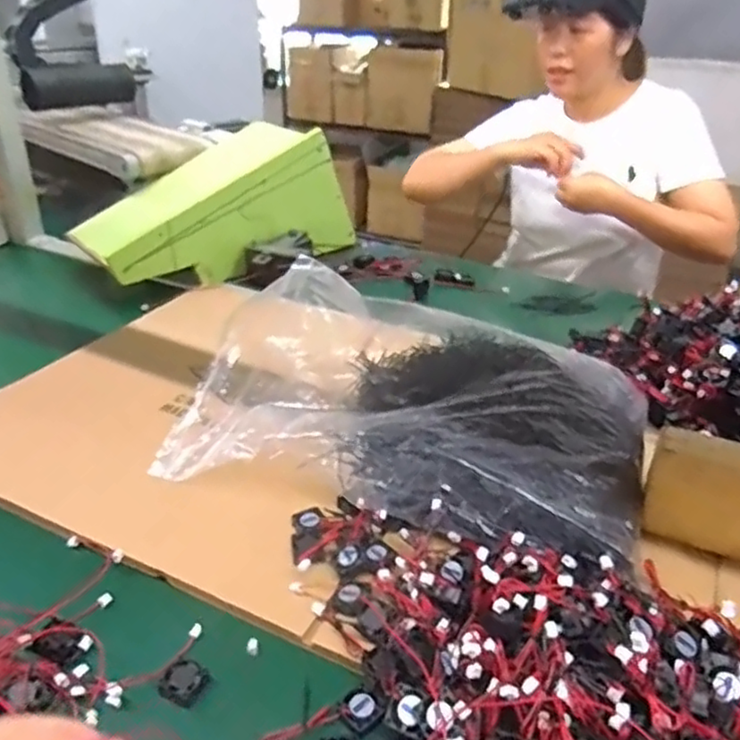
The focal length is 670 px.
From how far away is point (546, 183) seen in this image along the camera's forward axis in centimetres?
118.7

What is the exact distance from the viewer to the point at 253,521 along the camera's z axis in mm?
772

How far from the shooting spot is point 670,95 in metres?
1.139

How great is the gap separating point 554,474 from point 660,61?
7.904ft

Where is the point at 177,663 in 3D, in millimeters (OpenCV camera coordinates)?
(-130, 198, 451)

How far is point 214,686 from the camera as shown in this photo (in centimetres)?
45.6

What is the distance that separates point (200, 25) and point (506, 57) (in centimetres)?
133.6

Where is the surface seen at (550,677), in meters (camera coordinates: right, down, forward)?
(0.105, 0.180, 0.390)

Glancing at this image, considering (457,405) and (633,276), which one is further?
(633,276)

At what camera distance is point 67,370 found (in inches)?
30.42

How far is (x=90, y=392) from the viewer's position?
0.774m

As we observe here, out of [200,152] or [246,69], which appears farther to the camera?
[246,69]

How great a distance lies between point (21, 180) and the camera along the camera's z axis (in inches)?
44.03

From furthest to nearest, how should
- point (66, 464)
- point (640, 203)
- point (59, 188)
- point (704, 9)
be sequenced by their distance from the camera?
point (704, 9), point (59, 188), point (640, 203), point (66, 464)

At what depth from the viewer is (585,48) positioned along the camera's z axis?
105.8 cm

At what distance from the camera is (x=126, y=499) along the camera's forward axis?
77.2 cm

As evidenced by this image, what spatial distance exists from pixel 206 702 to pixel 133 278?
0.637 metres

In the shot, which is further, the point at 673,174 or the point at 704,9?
the point at 704,9

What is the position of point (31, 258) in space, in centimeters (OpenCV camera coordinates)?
(-57.7, -19.0, 114.0)

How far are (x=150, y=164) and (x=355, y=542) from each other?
821 millimetres

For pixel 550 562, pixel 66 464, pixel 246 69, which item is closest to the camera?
pixel 550 562

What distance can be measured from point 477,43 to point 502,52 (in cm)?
10.2

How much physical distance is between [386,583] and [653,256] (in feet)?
3.218
